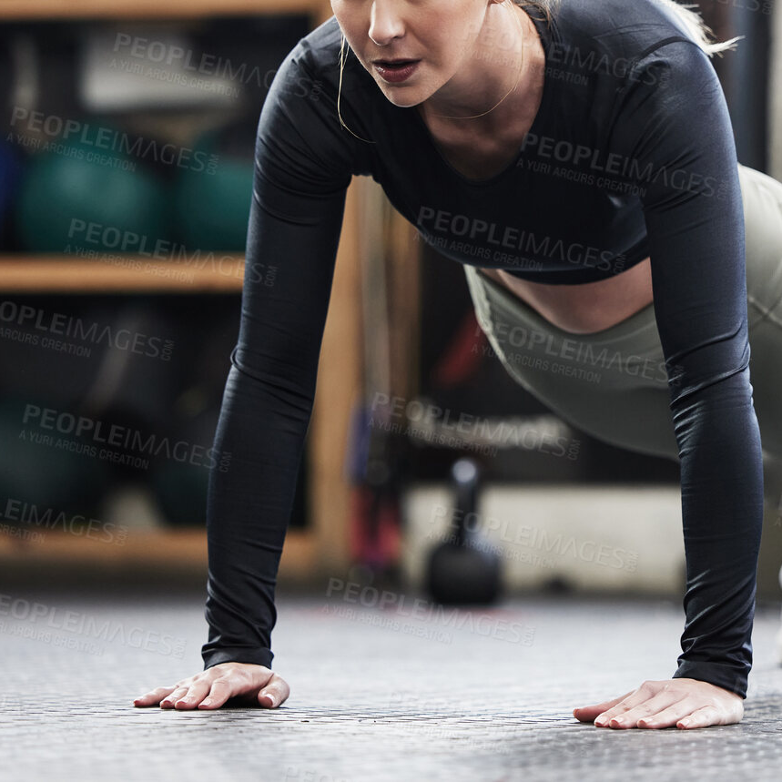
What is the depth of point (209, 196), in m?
7.133
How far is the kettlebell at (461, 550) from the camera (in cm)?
644.1
